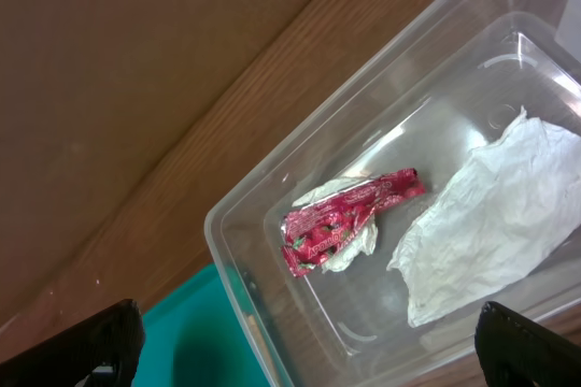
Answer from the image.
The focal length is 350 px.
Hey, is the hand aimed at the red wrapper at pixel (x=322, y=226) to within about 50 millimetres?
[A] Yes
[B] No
B
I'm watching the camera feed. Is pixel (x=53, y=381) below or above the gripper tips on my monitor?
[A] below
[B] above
A
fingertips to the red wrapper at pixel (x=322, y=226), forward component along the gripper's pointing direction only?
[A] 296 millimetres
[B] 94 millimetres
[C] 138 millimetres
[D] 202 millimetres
D
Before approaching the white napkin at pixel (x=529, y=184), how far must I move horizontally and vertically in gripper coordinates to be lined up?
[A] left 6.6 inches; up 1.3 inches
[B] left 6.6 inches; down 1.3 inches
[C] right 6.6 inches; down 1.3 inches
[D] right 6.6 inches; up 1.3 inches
C
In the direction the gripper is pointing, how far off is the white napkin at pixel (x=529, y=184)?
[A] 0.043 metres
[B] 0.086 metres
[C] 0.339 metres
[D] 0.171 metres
D
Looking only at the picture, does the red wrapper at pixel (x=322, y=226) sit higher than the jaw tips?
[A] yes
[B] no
A
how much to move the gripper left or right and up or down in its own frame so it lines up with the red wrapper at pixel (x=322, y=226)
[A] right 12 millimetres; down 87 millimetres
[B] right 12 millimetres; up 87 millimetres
A
